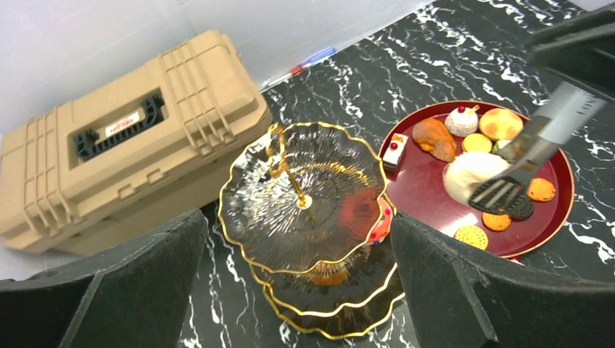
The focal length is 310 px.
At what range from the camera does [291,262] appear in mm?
281

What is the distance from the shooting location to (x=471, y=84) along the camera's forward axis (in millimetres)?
638

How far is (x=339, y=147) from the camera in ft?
1.11

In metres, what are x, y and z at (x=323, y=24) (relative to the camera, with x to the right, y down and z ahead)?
(0.051, -0.353, 0.721)

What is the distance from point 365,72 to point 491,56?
10.34 inches

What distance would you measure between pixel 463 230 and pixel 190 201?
1.576ft

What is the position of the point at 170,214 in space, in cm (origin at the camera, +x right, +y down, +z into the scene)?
(-25.3, 7.3, 60.0)

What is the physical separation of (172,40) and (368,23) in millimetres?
451

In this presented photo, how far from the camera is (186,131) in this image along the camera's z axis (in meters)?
0.45

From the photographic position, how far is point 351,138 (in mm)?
340

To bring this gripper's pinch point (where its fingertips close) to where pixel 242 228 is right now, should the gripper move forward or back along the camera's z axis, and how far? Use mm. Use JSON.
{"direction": "forward", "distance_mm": 160}

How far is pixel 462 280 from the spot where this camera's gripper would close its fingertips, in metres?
0.08

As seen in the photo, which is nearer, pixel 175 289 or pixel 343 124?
pixel 175 289

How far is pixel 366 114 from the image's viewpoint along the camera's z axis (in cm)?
65.9

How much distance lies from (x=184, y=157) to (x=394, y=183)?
0.36 m

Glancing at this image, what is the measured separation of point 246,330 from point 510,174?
0.44 metres

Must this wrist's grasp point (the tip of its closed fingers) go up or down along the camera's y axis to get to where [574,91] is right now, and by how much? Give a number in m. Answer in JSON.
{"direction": "up", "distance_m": 0.082}

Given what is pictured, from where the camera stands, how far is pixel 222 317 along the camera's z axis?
0.53 meters

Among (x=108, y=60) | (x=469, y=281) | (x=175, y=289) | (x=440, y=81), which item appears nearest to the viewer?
(x=469, y=281)

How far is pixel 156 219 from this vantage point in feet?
1.93

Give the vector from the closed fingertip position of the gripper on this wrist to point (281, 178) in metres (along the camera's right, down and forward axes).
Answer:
(-0.019, -0.016, 0.182)

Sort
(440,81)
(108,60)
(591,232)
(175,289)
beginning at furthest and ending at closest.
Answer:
(440,81)
(108,60)
(591,232)
(175,289)

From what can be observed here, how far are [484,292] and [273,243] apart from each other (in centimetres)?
23.7

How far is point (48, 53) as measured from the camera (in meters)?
0.53

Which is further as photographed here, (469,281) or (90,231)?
(90,231)

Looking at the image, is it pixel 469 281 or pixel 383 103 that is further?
pixel 383 103

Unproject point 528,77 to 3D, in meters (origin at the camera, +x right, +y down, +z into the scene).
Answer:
(0.451, -0.199, 0.616)
